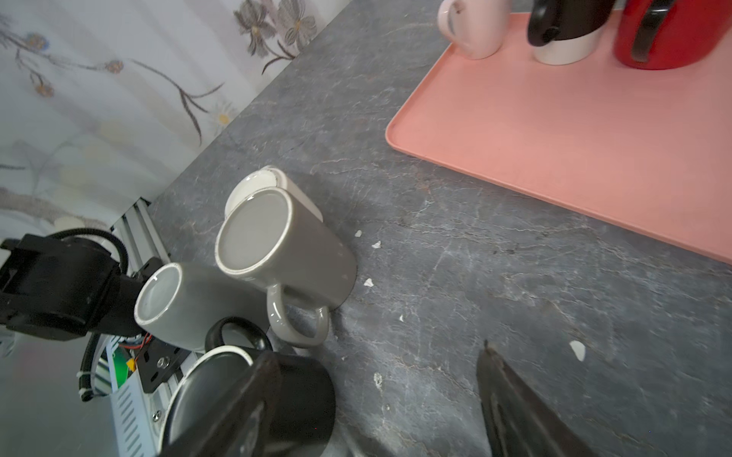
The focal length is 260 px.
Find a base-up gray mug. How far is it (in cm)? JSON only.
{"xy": [278, 250], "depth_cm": 18.8}
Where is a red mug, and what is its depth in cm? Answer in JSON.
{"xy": [669, 32], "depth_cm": 23.7}
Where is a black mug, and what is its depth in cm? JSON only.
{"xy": [565, 23], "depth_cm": 27.5}
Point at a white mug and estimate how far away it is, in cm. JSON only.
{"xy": [479, 18], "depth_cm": 31.9}
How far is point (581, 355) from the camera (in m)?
0.187
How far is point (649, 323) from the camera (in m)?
0.183
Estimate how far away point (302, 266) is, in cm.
21.1
